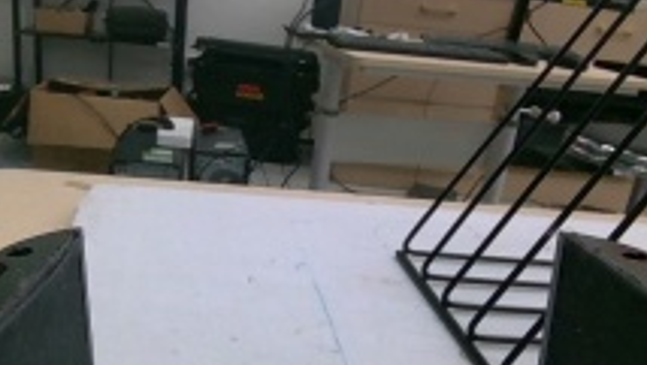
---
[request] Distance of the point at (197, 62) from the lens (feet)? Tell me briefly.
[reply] Somewhere near 9.1 feet.
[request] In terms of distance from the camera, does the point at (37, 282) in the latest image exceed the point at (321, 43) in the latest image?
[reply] Nope.
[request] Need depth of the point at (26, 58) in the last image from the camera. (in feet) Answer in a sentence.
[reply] The point at (26, 58) in the last image sits about 9.8 feet away.
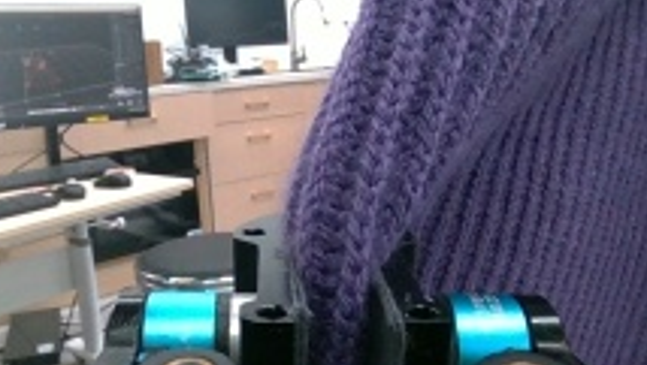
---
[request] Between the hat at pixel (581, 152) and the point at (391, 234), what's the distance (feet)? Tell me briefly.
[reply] Somewhere around 0.2 feet.
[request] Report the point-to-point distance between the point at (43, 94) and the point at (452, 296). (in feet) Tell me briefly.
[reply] Somewhere around 6.1 feet.
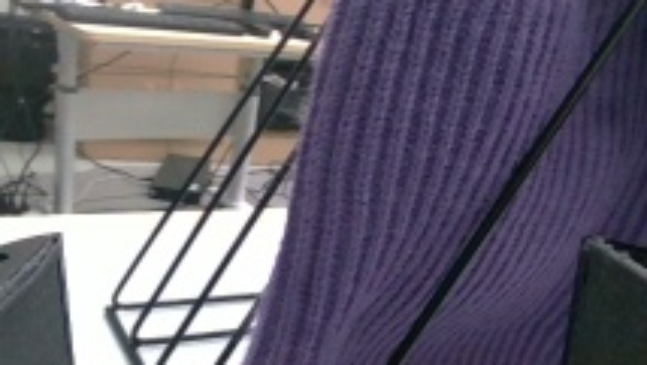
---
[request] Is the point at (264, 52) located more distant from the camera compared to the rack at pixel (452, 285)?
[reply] Yep.
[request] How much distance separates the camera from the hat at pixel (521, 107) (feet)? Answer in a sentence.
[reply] I'd estimate 0.6 feet.
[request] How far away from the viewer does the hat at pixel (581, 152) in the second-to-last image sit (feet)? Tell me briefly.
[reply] Looks like 0.5 feet.
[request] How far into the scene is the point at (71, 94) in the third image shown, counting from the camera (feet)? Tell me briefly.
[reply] Maybe 5.5 feet.
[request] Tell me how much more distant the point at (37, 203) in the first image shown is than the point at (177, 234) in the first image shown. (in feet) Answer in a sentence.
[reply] The gap is 0.2 feet.
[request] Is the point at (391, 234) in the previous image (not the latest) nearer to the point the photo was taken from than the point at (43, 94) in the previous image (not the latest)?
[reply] Yep.
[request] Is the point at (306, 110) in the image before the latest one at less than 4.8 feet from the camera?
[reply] Nope.
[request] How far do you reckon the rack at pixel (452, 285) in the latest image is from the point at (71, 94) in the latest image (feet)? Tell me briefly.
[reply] 5.5 feet or so.
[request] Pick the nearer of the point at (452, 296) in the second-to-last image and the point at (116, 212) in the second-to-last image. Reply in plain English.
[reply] The point at (452, 296) in the second-to-last image, by the look of it.
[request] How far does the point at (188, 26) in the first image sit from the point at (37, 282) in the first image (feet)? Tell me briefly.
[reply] Roughly 10.4 feet.
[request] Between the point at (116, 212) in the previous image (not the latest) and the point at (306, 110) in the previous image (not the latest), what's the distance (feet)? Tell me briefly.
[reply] approx 6.1 feet
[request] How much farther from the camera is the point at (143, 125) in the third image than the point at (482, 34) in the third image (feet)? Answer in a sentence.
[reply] The point at (143, 125) in the third image is farther by 5.7 feet.
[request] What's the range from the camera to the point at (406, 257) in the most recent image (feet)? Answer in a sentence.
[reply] I'd say 0.6 feet.
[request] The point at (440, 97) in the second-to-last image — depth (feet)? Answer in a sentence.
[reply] I'd say 0.3 feet.
